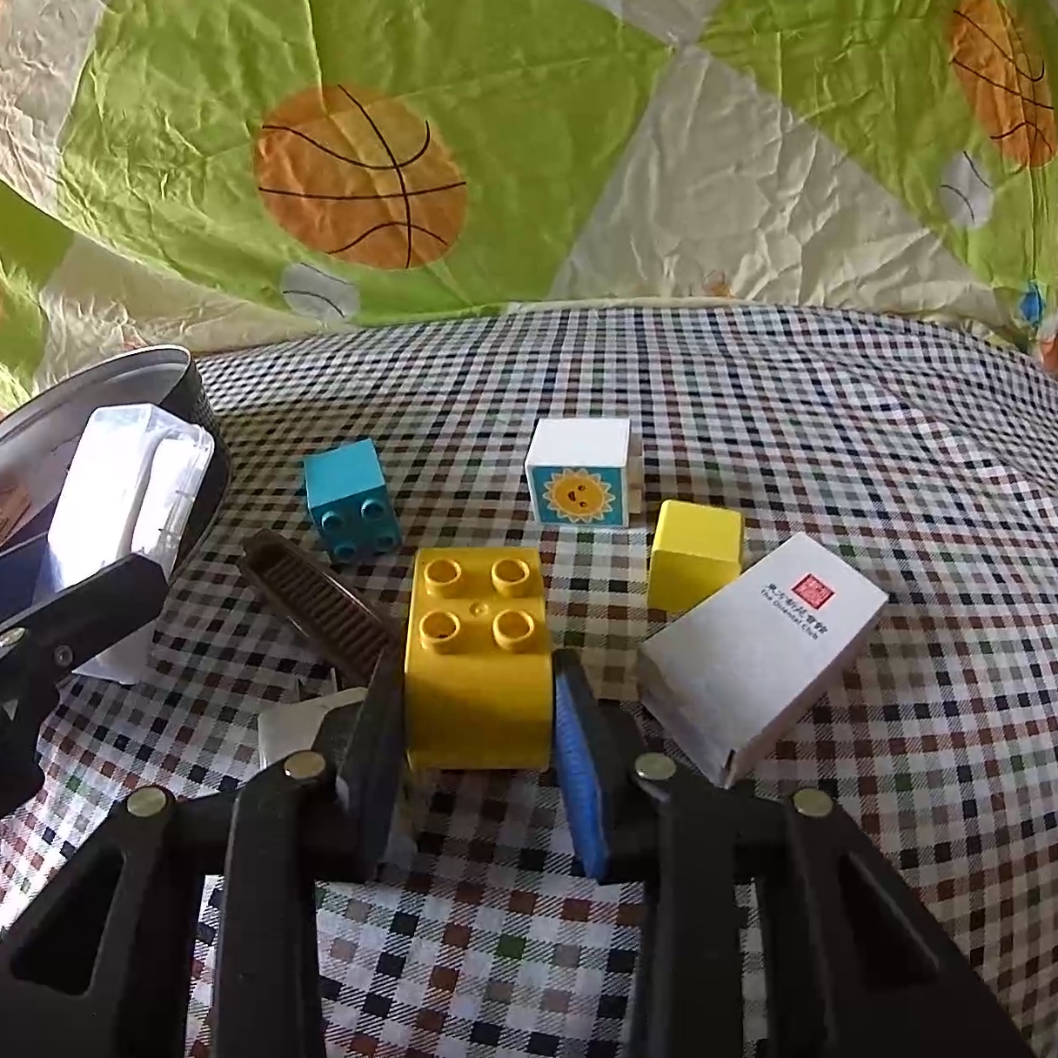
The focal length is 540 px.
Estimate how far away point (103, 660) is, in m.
0.12
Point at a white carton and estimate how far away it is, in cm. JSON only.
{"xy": [727, 679], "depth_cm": 12.2}
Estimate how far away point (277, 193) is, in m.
0.33
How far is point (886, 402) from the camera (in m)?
0.24
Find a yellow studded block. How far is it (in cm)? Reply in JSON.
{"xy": [476, 635], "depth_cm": 11.5}
